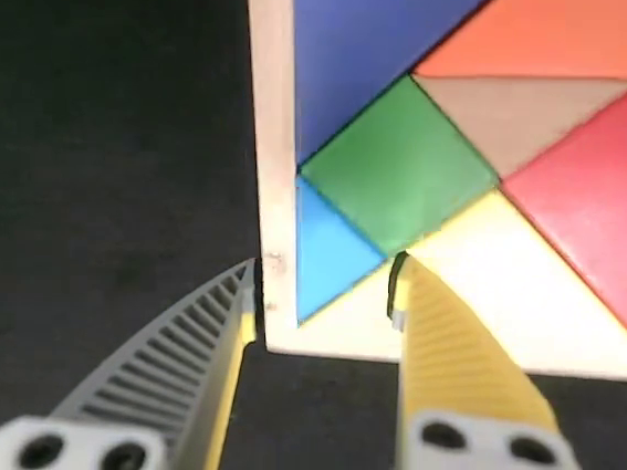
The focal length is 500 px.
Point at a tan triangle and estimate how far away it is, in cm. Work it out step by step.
Location: (521, 116)
Opposite edges: (525, 164), (526, 78)
Apparent size = sqrt((526 - 525)^2 + (164 - 78)^2) = 86 px
True size ≈ 2.2 cm
Depth = focal length * true size / apparent size = 500 * 2.2 / 86 = 12.8 cm
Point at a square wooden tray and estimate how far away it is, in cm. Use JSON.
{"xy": [268, 105], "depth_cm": 13.2}
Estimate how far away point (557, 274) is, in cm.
14.0
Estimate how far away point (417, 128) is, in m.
0.128
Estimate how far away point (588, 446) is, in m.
0.170
